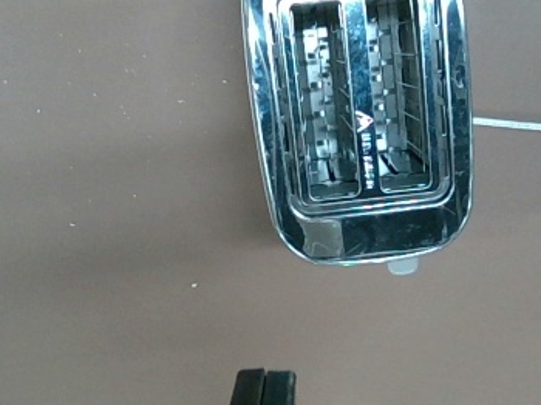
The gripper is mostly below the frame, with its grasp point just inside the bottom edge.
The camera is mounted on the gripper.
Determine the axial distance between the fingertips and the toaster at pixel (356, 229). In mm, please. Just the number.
276

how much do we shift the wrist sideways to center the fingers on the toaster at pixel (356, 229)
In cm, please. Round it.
right by 5

